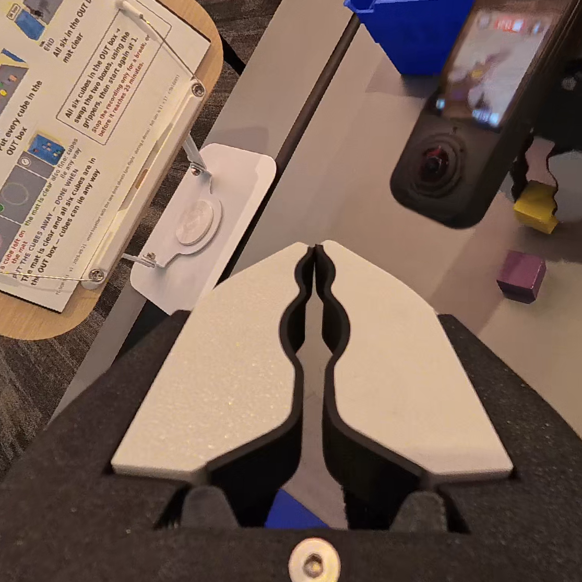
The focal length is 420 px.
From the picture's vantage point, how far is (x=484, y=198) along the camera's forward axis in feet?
0.55

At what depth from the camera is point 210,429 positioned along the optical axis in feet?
0.23

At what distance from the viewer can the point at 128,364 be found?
0.278ft

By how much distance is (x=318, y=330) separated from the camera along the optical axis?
395 mm

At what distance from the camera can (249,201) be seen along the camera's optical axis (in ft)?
1.65

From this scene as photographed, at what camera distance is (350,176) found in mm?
431

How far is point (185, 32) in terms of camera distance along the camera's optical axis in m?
0.38

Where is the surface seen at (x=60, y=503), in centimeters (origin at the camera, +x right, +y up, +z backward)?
(-3.2, -2.9, -6.3)

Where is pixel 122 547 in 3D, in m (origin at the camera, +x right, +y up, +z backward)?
(-0.020, -0.031, -0.054)

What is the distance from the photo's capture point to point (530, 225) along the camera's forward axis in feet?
0.97

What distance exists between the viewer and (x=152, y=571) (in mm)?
52
